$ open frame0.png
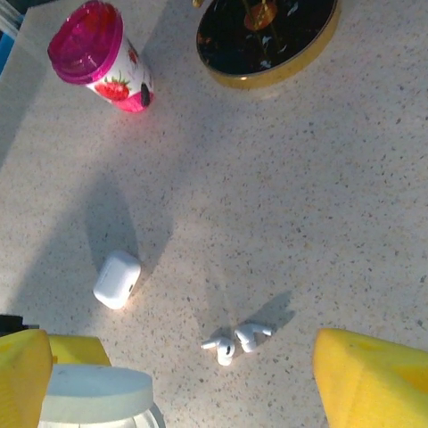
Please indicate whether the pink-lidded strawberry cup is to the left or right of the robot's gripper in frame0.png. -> left
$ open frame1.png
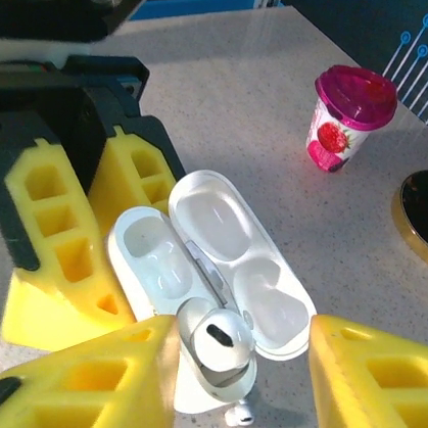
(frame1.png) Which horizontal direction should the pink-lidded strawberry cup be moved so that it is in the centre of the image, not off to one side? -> left
